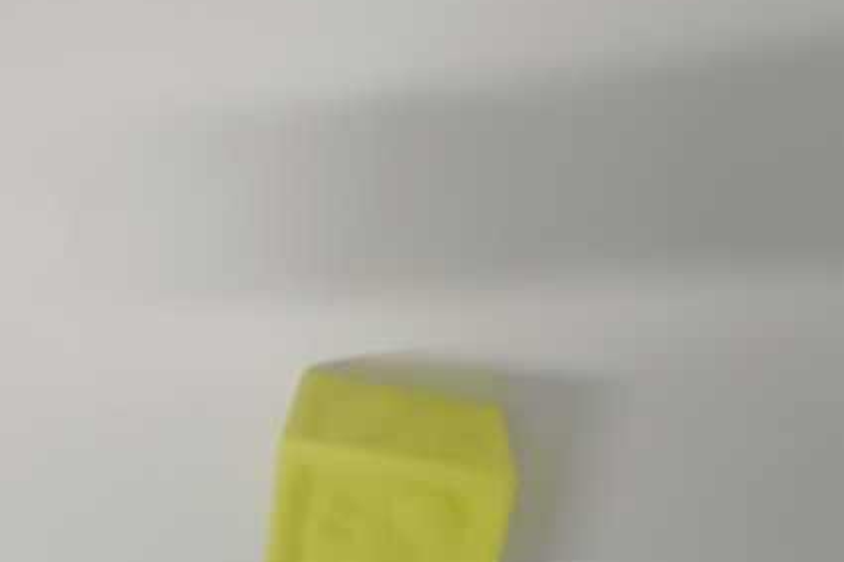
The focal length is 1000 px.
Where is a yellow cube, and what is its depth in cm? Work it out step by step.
Location: (396, 475)
Opposite edges: (274, 509), (502, 540)
Size in pixels = sqrt((502 - 274)^2 + (540 - 509)^2) = 230 px
Actual size: about 5.2 cm
Depth = focal length * actual size / size in pixels = 1000 * 5.2 / 230 = 22.6 cm
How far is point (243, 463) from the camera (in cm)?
28.0
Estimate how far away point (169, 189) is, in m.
0.258
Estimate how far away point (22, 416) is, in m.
0.278
